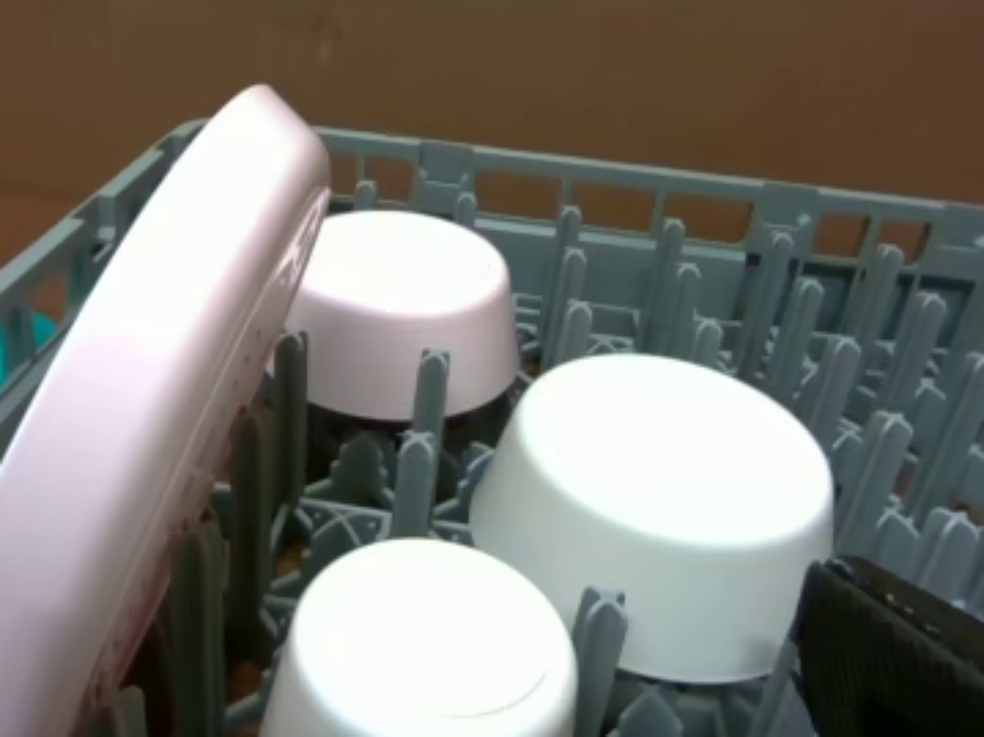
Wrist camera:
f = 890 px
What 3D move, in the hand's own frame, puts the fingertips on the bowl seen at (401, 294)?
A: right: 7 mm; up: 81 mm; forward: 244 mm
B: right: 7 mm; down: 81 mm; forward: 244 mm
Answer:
B
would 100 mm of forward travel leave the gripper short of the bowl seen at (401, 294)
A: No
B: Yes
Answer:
B
